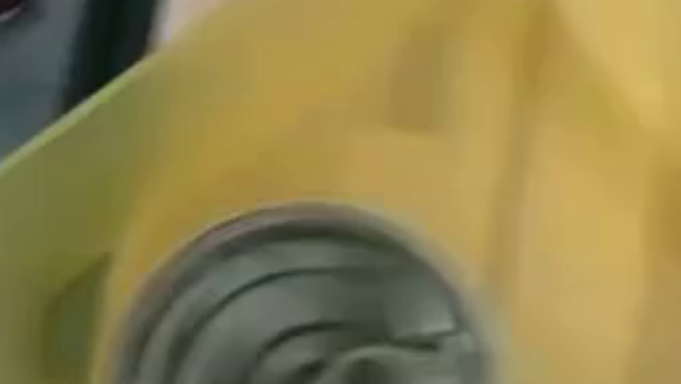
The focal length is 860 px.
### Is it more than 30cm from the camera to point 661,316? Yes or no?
no

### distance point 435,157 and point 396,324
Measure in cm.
4.7cm

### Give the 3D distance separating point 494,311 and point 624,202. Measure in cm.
4.6cm

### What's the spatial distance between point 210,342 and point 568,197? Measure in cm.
10.1cm

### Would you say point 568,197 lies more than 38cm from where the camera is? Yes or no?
no

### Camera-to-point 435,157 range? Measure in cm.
23.2cm

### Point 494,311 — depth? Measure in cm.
22.3cm

